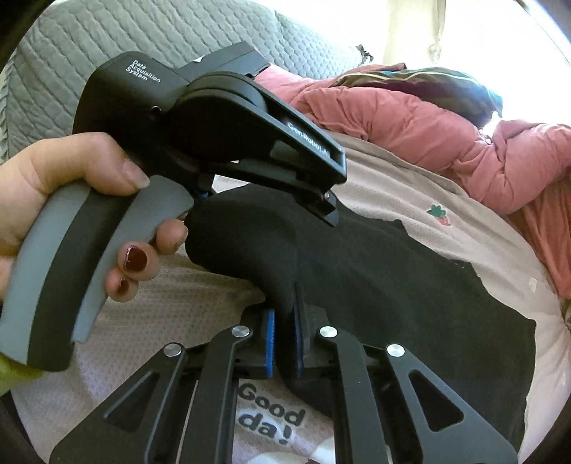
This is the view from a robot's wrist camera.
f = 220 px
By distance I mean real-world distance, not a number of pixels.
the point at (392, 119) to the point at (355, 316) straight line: 45.4 centimeters
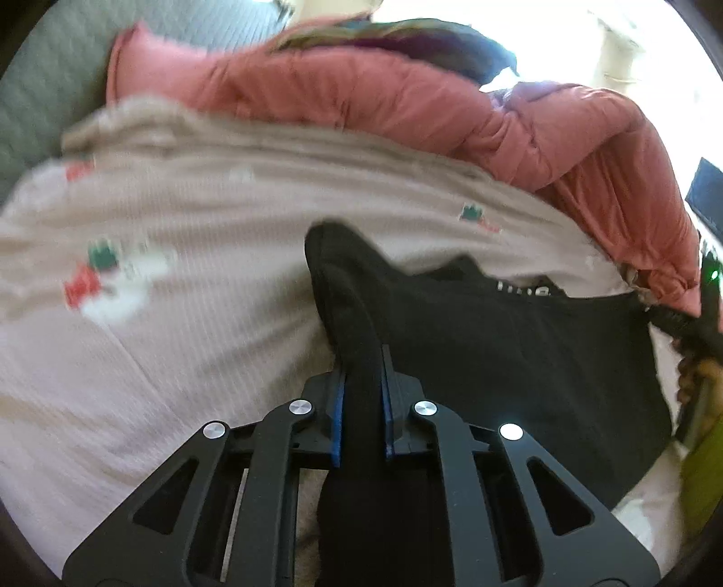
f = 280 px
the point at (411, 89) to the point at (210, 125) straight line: 32.3 centimeters
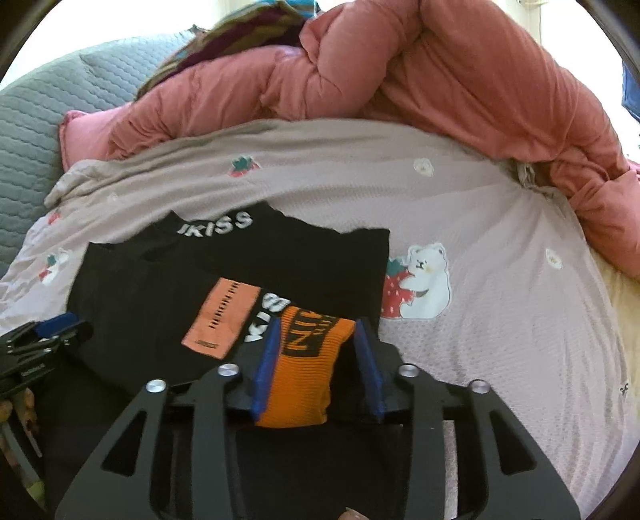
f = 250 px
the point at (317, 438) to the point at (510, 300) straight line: 20.7 centimeters
